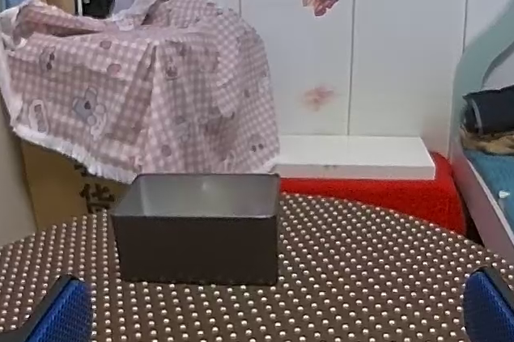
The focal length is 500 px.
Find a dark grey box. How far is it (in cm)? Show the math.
Location: (180, 229)
Edge pixels: (113, 228), (277, 229)
Apparent size = √((277 - 113)² + (229 - 228)²) = 164 px
Real size ≈ 14.3 cm
Distance from the camera = focal length · real size / apparent size = 500 · 14.3 / 164 = 43.6 cm
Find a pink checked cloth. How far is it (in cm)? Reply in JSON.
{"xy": [161, 86], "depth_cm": 106.3}
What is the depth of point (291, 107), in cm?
185.7
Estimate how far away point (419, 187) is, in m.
1.509
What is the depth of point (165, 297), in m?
0.414
